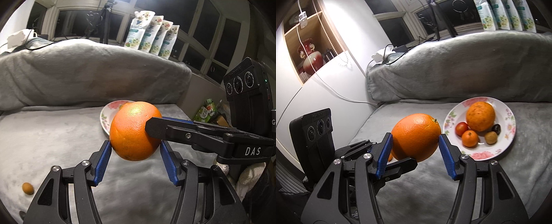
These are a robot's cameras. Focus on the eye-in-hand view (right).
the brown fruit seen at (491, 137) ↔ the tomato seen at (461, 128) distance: 7 centimeters.
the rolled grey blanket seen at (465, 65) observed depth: 23 centimeters.
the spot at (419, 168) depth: 22 centimeters.
